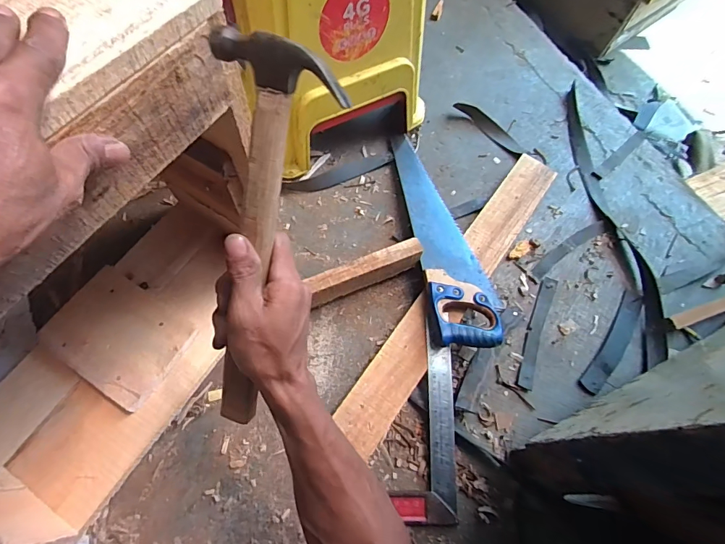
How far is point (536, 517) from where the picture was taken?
1.883 feet

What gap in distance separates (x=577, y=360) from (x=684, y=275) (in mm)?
232

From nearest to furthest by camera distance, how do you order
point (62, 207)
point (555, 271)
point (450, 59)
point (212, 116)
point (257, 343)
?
point (62, 207)
point (257, 343)
point (212, 116)
point (555, 271)
point (450, 59)

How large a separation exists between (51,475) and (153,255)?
0.341 meters

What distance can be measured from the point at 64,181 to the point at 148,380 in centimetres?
44.7

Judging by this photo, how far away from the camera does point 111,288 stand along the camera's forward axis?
0.641m

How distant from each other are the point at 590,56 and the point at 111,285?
4.028 feet

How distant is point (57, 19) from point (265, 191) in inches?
6.11

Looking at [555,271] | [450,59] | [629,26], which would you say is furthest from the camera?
[629,26]

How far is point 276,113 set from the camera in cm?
28.2

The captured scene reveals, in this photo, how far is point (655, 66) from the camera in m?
1.117

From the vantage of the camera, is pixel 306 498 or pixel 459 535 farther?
pixel 459 535

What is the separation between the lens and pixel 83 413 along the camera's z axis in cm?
58.3

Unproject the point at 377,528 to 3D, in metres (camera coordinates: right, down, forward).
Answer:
(0.013, 0.223, 0.352)

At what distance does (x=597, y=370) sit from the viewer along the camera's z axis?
2.131 ft

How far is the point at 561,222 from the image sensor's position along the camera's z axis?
747 mm

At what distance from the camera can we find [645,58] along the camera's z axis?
1.134 meters

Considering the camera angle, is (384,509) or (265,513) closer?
(384,509)

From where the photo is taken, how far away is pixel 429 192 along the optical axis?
74.6cm

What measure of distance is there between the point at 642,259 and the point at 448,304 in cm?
36.3

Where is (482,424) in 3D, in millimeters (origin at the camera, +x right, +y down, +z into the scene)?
(186, 236, 628)

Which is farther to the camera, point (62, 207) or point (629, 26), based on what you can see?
point (629, 26)

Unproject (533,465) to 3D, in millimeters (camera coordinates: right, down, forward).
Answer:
(242, 274, 575)
